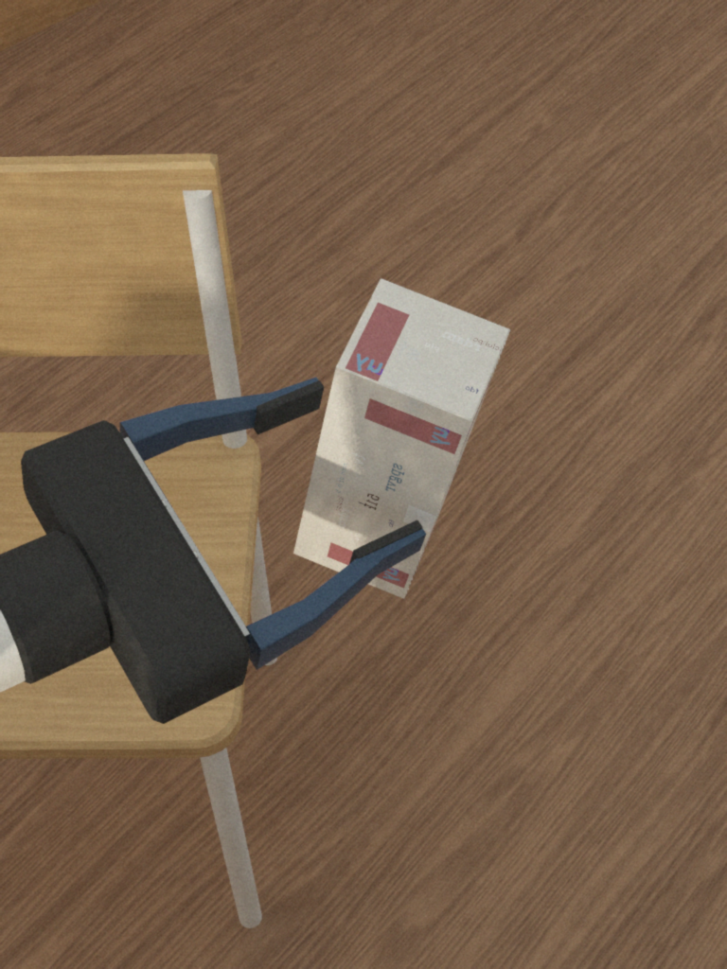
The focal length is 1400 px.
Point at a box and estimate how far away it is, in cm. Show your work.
Pixel: (396, 426)
Edge pixels: (325, 412), (457, 463)
Size in pixels = sqrt((457 - 325)^2 + (463 - 412)^2) = 142 px
Actual size: about 7.3 cm
Distance from the camera = focal length * actual size / size in pixels = 1400 * 7.3 / 142 = 72.0 cm
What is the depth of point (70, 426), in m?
2.271
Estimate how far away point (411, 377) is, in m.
0.699
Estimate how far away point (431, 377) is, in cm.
70.1
